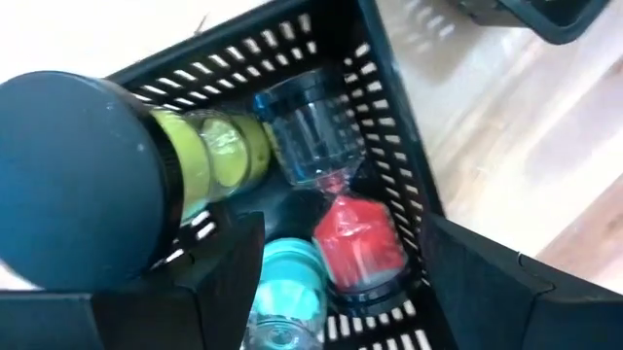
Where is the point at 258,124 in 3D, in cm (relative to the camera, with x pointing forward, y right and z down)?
(14.1, -2.5, -2.4)

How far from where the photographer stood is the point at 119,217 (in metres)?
0.065

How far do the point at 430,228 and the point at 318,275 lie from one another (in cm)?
5.8

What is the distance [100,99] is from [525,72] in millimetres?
165

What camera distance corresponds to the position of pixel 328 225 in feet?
0.433

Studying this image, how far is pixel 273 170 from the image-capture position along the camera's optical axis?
0.508 feet

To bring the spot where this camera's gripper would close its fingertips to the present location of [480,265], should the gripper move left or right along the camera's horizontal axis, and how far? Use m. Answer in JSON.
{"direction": "right", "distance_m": 0.029}

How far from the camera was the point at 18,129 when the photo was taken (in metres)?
0.062

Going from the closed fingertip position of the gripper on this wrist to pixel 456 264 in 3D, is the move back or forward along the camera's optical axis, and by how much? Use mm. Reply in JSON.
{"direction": "back", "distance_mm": 26}

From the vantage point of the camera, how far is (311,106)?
0.388 ft

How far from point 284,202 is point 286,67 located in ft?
0.209

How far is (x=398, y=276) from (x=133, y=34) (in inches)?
6.37

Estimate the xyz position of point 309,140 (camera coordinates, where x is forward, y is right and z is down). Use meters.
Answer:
(0.121, -0.002, -0.015)

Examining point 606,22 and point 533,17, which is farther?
point 606,22

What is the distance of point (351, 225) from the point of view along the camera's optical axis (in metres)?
0.128

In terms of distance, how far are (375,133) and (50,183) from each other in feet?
0.342

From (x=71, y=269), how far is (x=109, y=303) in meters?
0.040

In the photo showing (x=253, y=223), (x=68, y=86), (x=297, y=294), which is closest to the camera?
(x=68, y=86)

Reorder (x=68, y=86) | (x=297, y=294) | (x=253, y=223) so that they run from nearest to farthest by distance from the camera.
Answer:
(x=68, y=86) < (x=253, y=223) < (x=297, y=294)

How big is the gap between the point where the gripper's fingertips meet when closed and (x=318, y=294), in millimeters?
35

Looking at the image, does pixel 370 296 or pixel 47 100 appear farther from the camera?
pixel 370 296

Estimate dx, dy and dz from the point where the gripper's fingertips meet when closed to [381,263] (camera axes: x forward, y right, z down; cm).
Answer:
(2.0, 1.7, 1.6)

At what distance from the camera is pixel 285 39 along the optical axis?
116mm

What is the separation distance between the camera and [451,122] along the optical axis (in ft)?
0.492

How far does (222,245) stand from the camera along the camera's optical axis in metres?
0.080

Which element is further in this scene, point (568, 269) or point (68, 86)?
point (568, 269)

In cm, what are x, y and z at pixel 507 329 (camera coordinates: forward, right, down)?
(6.5, 4.1, 3.2)
